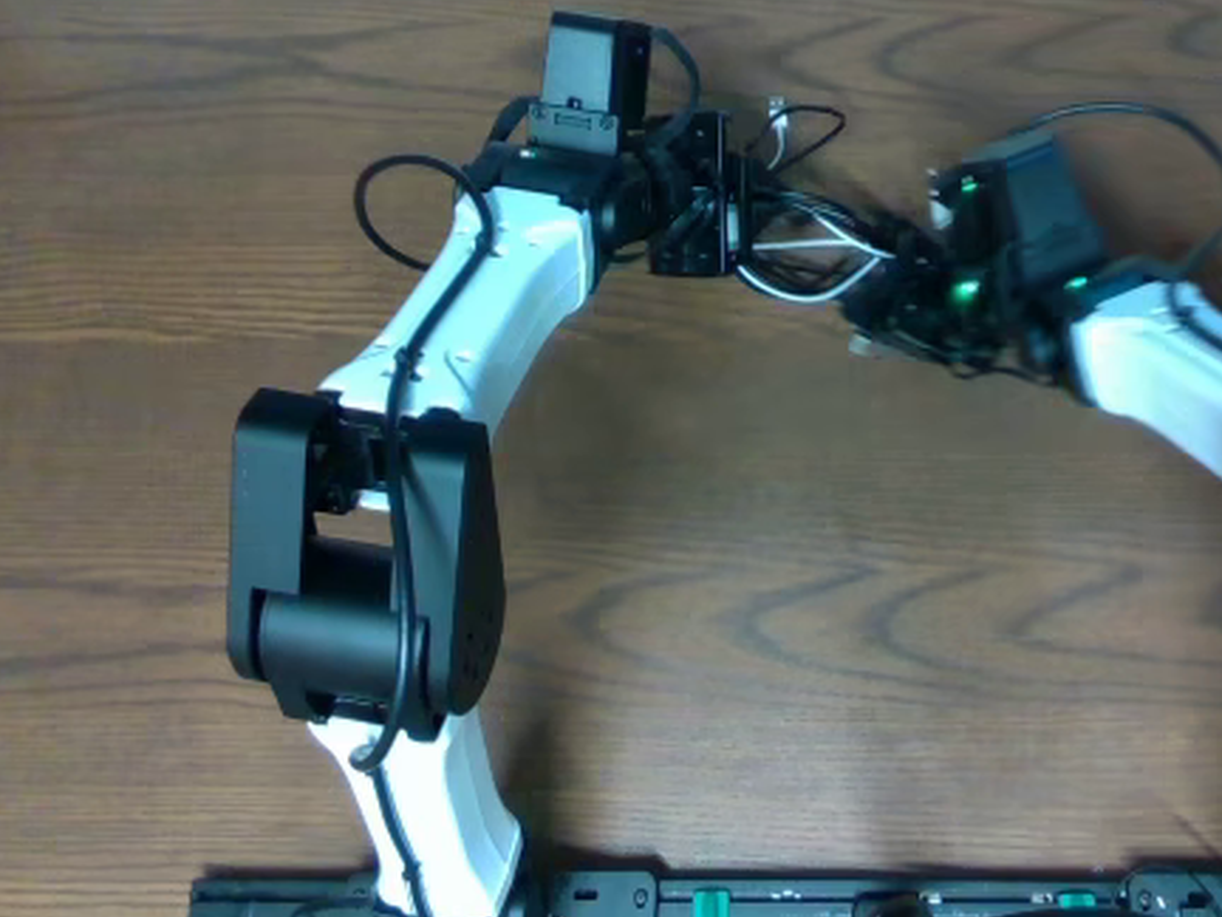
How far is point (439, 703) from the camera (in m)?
0.504
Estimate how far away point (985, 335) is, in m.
0.804
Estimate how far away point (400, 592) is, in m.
0.492
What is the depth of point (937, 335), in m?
0.835
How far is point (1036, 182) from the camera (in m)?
0.723
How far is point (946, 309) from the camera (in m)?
0.819
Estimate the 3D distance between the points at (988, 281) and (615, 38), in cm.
26.7
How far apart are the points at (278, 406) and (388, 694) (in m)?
0.120
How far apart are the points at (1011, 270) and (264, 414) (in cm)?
45.5
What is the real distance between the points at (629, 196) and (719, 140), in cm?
11.9
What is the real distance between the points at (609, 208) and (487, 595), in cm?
22.4
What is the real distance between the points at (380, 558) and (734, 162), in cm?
38.7
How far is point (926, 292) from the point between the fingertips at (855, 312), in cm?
10.3
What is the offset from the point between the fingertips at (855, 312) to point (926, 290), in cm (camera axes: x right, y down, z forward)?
4.0, -0.7, -9.4
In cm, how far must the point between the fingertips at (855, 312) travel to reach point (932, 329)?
10.4
